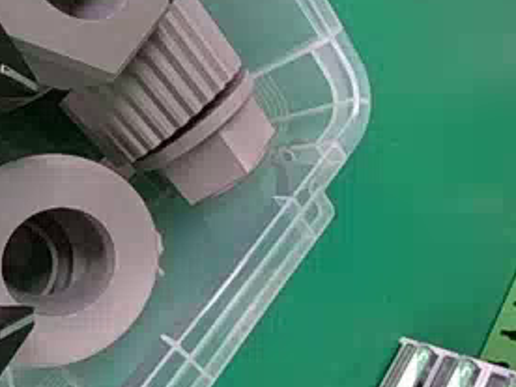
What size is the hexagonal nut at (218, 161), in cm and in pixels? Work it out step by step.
Physical span ~ 7.3 cm
Edges: (181, 192), (268, 121)
Span in pixels = sqrt((268 - 181)**2 + (192 - 121)**2) = 112 px
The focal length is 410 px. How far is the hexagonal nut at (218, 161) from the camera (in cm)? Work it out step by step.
Distance = focal length * physical span / span in pixels = 410 * 7.3 / 112 = 26.7 cm
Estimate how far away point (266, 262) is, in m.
0.202
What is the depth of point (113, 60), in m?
0.179
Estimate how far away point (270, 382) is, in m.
0.373
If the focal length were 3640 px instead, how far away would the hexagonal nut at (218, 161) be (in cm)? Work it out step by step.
Distance = focal length * physical span / span in pixels = 3640 * 7.3 / 112 = 237.2 cm
